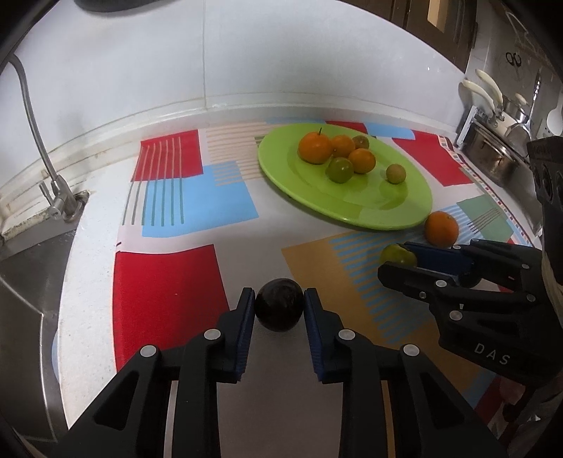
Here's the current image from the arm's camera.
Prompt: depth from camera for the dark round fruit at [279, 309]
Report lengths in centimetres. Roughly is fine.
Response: 11

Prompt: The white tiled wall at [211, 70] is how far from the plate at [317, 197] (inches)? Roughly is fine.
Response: 9

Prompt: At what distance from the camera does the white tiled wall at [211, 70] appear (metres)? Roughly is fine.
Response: 0.22

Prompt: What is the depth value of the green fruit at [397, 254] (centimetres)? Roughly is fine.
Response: 14

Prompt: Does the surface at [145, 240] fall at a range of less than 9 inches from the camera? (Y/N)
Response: Y

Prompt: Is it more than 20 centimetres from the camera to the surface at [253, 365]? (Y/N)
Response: N

